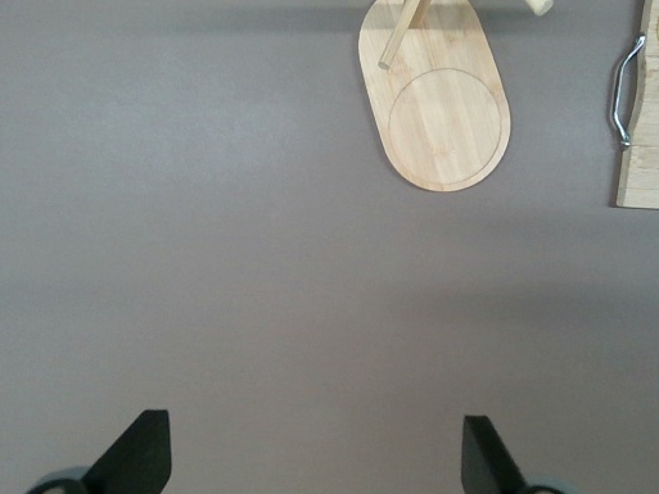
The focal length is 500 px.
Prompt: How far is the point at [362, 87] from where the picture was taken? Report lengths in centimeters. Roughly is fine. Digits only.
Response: 53

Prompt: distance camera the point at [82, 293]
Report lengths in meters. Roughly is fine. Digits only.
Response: 0.59

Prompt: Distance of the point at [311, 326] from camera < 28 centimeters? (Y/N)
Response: N

